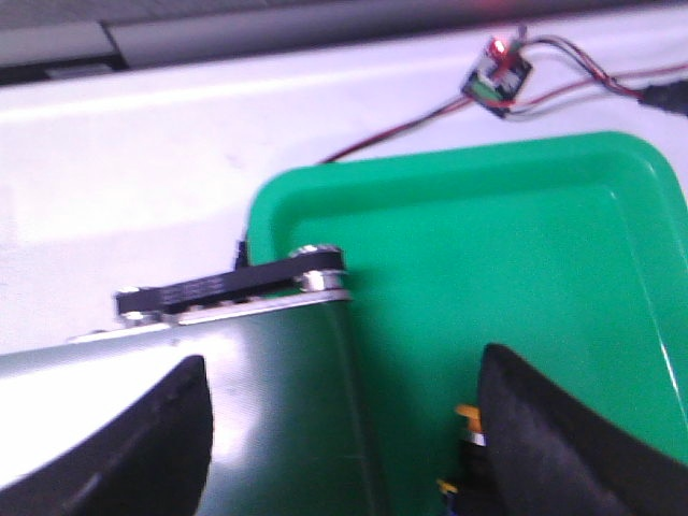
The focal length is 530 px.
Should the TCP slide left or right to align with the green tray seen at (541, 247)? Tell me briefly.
From what I can see, right.
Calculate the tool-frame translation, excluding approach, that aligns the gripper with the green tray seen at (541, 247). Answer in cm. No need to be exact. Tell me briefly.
Shift 12 centimetres to the right and 5 centimetres down.
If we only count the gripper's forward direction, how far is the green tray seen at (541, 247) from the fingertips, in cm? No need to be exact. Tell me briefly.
Estimated 21 centimetres.
